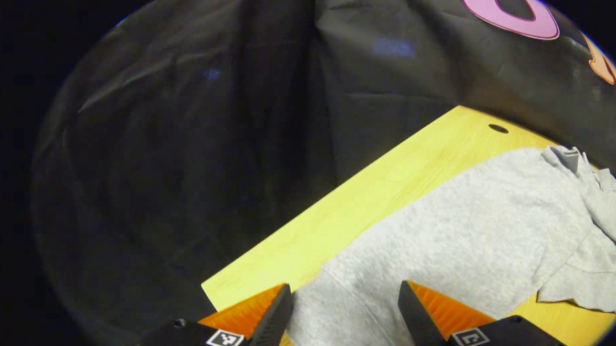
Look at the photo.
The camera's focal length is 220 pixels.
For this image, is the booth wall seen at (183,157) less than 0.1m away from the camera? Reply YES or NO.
NO

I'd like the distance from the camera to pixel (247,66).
0.374m

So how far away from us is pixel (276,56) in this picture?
0.427m

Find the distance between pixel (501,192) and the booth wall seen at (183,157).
0.488m

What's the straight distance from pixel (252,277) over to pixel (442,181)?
0.243m

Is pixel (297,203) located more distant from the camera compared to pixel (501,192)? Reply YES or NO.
YES

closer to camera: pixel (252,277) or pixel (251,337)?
pixel (251,337)

